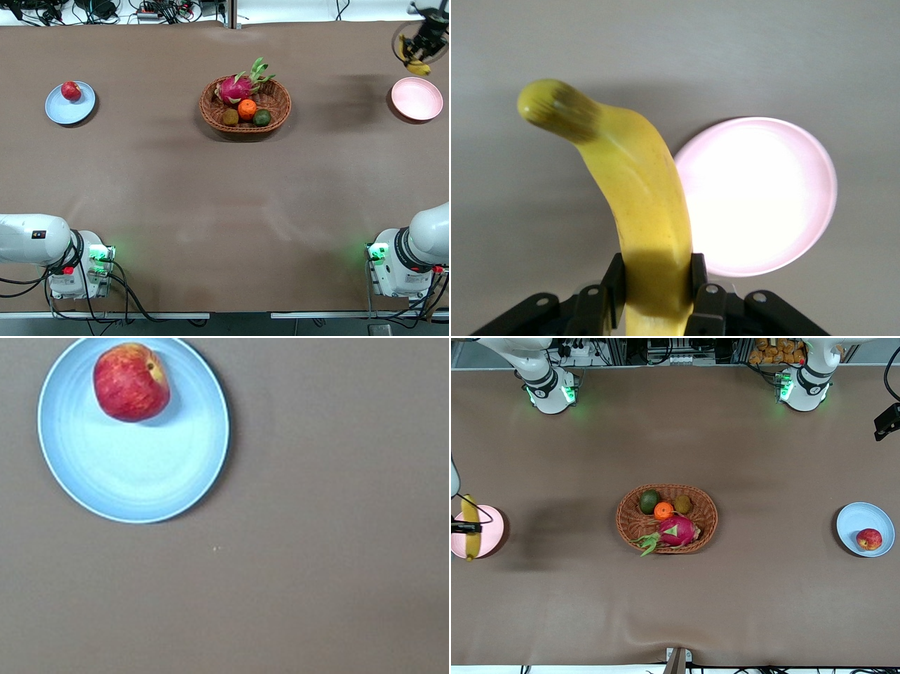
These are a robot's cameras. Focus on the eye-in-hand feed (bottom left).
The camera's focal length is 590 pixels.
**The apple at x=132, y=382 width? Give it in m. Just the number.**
0.066

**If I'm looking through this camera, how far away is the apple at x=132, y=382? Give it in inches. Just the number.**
20.1

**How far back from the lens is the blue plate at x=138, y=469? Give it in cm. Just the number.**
62.4

